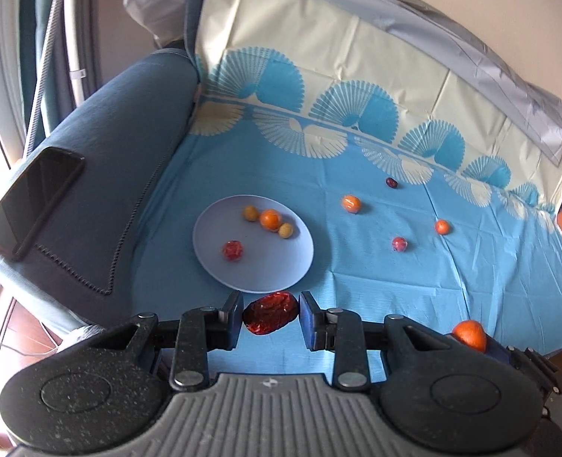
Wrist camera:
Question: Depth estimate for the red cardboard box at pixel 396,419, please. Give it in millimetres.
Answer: Not in frame.

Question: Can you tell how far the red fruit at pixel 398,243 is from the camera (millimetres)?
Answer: 528 millimeters.

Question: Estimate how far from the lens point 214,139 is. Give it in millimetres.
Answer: 631 millimeters.

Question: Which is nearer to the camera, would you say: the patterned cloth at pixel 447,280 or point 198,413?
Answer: Point 198,413.

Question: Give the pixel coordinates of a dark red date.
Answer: 269,311

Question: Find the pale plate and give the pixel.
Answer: 276,271

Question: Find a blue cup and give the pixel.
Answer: Not in this picture.

